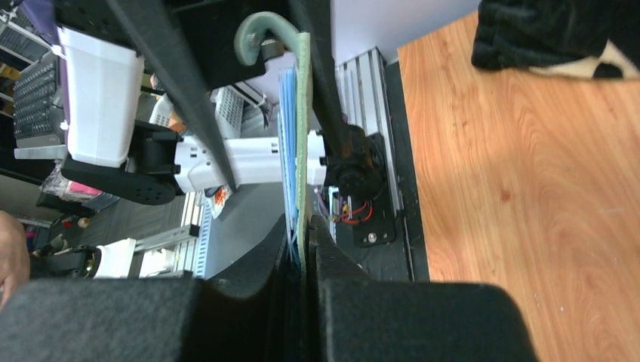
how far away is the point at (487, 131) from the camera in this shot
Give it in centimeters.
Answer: 47.3 centimeters or so.
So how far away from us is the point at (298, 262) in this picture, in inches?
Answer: 4.2 inches.
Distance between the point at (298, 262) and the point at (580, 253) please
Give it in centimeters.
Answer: That's roughly 39.8 centimeters.
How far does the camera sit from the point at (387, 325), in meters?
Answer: Depth: 0.031 meters.
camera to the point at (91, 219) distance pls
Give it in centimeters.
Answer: I'd say 339.3 centimeters.
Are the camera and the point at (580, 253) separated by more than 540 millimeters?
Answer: No
